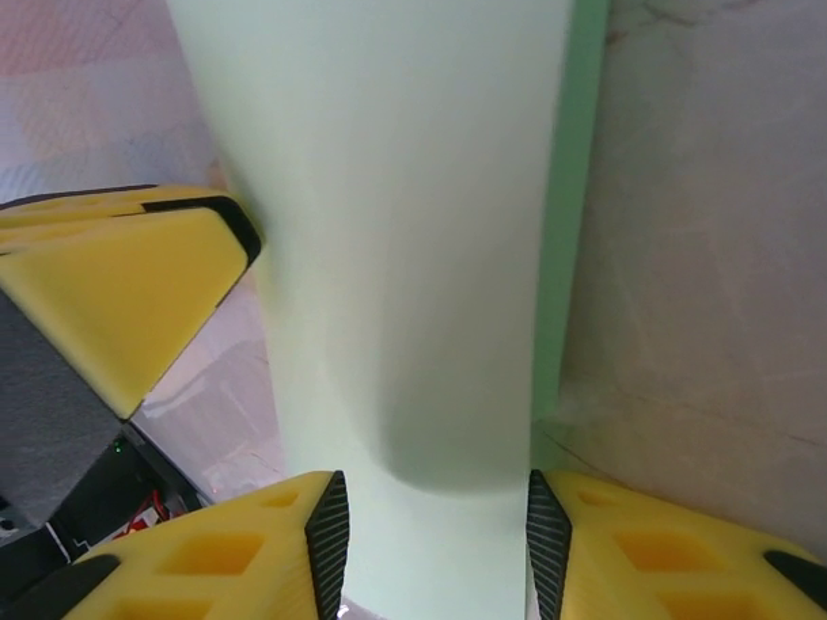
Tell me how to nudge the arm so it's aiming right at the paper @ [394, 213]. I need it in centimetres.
Lining up the fingers on the paper @ [394, 213] means moving them 0.8 centimeters to the left and 4.2 centimeters up.

